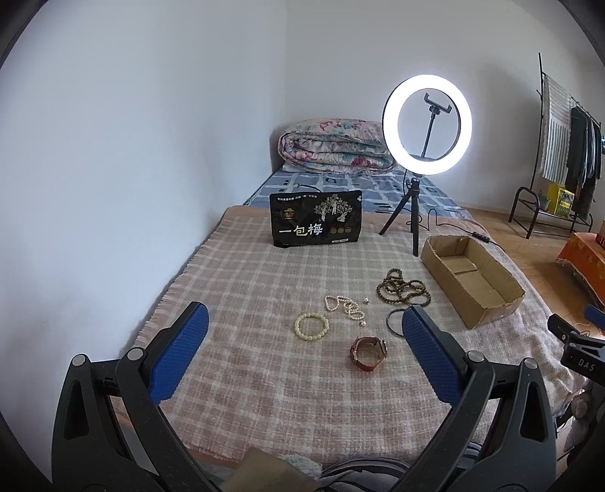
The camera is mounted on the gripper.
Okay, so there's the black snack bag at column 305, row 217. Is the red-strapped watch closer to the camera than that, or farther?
closer

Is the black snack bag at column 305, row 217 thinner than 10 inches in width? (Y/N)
Y

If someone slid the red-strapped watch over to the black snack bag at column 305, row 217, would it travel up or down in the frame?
up

